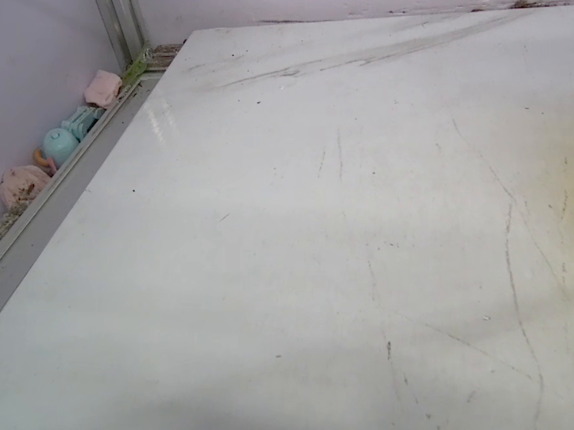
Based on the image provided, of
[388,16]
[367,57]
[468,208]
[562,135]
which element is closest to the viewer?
[468,208]

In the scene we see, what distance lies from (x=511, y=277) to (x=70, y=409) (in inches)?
8.02

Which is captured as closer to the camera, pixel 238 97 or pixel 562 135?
pixel 562 135

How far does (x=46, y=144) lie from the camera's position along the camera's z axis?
1.155 ft

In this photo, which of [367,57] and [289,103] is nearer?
[289,103]

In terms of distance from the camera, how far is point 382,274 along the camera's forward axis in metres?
0.213

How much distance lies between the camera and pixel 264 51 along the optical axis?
386 millimetres

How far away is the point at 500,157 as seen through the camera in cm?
25.6

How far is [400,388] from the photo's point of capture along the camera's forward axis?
0.176 metres

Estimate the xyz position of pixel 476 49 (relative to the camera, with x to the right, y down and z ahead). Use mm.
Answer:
(141, -117, 339)

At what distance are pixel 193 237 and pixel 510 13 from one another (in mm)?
311

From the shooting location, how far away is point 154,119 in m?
0.337

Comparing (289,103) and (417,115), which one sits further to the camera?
(289,103)

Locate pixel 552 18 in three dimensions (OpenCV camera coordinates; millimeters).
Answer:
(205, -143, 355)

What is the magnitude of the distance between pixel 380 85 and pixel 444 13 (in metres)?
0.112

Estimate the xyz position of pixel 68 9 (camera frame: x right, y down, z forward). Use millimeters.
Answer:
(-200, -176, 384)

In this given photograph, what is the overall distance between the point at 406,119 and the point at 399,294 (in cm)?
13.1

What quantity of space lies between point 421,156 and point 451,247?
0.220 feet

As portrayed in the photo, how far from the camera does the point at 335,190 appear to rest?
0.256 metres

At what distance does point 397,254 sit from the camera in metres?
0.221

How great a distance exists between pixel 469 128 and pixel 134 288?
0.218 metres

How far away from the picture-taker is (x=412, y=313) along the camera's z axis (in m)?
0.198

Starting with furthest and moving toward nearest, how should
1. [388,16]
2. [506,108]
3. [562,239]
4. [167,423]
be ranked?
[388,16]
[506,108]
[562,239]
[167,423]
